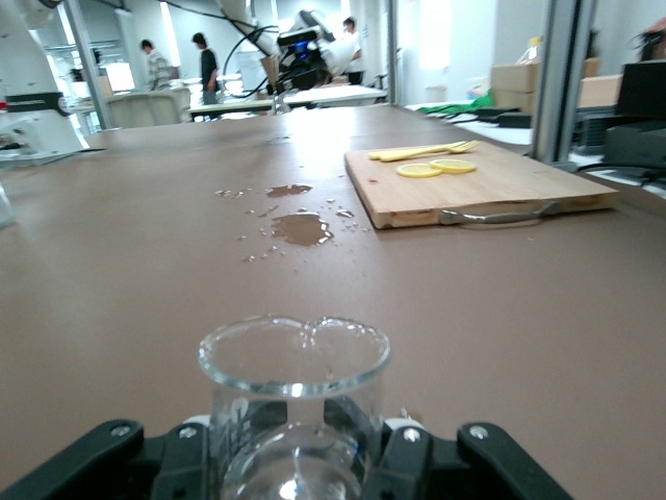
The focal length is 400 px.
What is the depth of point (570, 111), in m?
0.52
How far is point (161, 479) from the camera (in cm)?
9.1
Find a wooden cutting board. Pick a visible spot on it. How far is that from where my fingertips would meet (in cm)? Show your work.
Where the fingertips would meet: pixel (309, 398), depth: about 16.4 cm
Wooden cutting board: pixel (510, 181), depth: about 44.6 cm
Ahead = object depth - fingertip depth = 44.6 - 16.4 = 28.2 cm
Right of the fingertips: about 20.5 cm
Down from the fingertips: about -13.8 cm
Straight-line distance = sqrt(ahead^2 + right^2 + down^2) = sqrt(28.2^2 + 20.5^2 + (-13.8)^2) = 37.5 cm
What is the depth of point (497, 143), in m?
0.74
